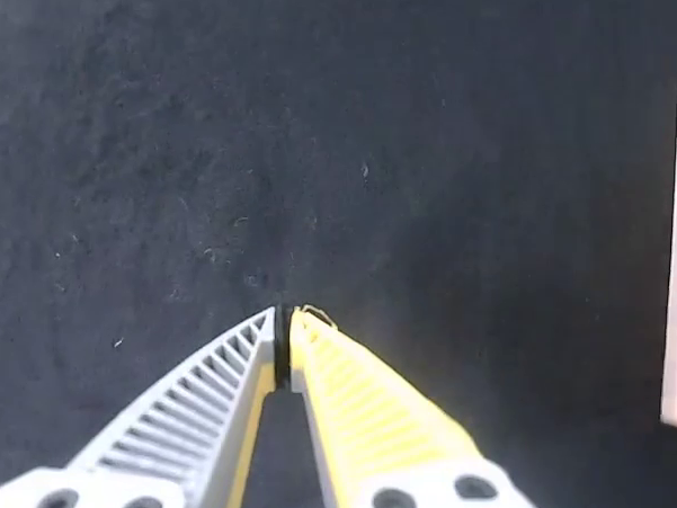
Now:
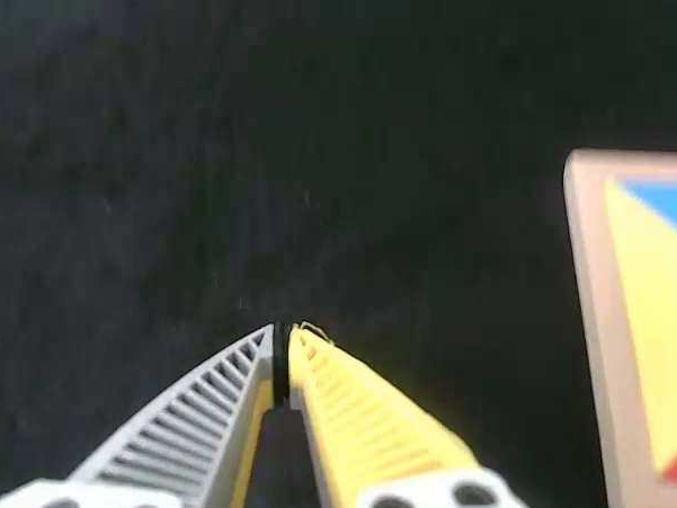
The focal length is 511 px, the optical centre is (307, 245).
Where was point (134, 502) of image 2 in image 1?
on the gripper
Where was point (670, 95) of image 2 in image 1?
out of view
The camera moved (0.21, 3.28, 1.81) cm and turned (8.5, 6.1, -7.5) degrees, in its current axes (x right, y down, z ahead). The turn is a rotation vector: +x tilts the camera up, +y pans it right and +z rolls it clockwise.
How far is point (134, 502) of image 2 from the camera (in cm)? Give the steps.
In image 1: it moves with the camera, so can't triangulate
Estimated depth ≈ 6.8 cm
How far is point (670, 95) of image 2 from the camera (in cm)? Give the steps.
In image 1: out of view, so can't triangulate
Estimated depth ≈ 19.1 cm
